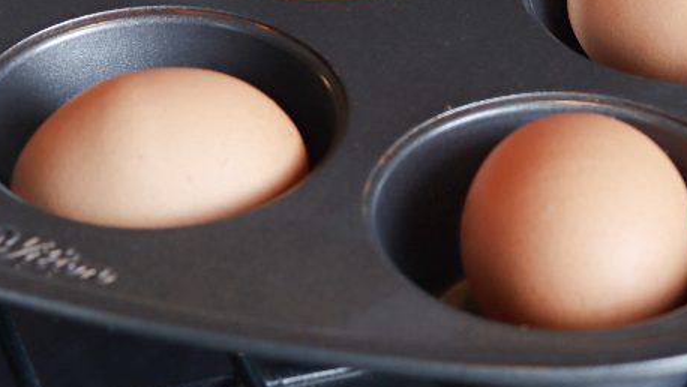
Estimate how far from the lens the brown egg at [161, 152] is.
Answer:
20 inches
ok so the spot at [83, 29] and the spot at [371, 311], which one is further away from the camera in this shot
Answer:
the spot at [83, 29]
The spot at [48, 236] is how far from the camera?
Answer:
19 inches
